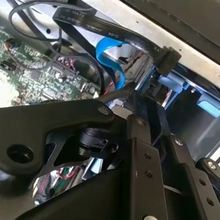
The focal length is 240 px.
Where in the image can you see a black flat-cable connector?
(167,59)

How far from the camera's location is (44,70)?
317 millimetres

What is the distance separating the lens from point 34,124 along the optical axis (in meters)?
0.087

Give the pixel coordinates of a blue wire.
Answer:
[100, 52]

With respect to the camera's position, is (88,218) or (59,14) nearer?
(88,218)

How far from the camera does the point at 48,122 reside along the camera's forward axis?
9.1 centimetres

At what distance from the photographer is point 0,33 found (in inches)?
12.29

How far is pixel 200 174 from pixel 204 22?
80 millimetres

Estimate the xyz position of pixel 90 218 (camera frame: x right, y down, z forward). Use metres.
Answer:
(-0.006, 0.031, 0.068)

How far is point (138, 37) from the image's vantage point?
126 millimetres

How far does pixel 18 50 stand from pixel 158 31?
0.232 m

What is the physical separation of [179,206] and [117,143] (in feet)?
0.134

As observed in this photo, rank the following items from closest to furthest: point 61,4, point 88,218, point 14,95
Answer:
point 88,218 < point 61,4 < point 14,95

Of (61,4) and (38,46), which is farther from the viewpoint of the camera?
(38,46)

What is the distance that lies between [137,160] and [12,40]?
0.899 feet

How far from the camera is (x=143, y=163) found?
0.287 ft

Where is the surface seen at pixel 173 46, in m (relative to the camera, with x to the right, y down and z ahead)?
(0.036, -0.036, 0.133)

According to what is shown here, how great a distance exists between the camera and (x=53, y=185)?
30.6 cm

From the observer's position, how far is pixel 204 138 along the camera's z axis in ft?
0.611
